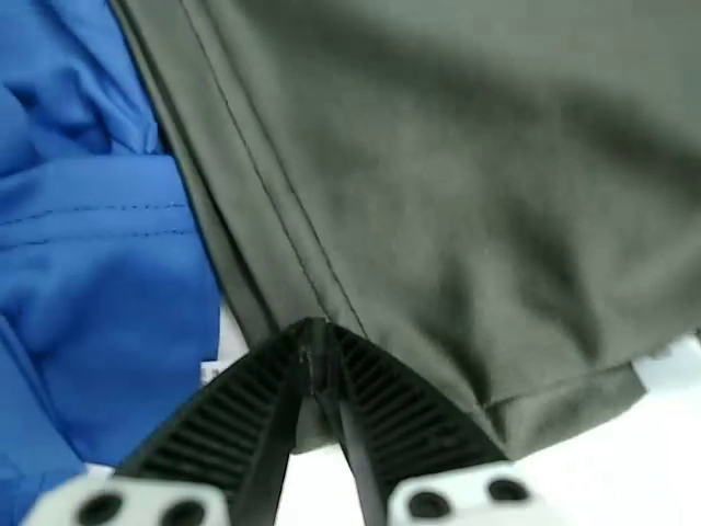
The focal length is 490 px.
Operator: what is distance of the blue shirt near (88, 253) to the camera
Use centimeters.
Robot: The camera is 11.4 cm from the blue shirt near (88, 253).
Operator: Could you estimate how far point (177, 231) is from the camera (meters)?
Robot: I'd say 0.120 m.
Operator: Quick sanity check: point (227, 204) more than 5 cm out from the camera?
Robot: yes
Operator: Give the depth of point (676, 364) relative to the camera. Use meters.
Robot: About 0.141 m.
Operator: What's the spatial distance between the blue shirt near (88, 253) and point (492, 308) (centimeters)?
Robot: Straight line: 10.0 cm.
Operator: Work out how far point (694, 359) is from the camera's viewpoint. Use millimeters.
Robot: The camera is 141 mm from point (694, 359).
